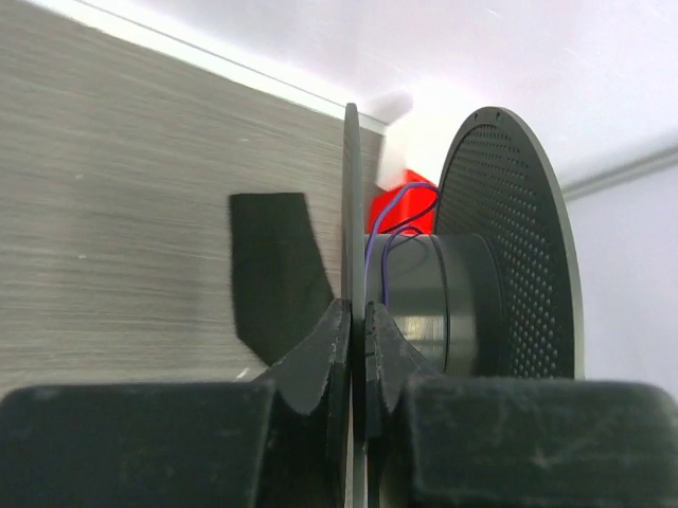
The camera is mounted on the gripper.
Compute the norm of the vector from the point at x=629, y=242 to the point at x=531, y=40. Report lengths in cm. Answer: about 48.9 centimetres
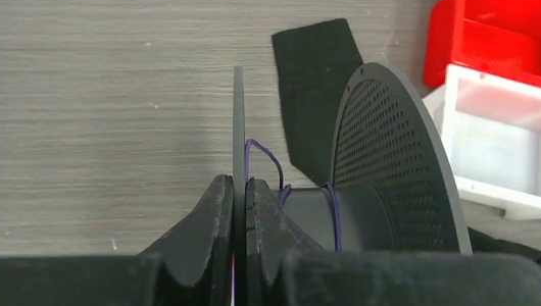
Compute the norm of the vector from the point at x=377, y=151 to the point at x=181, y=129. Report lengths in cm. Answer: about 29.2 centimetres
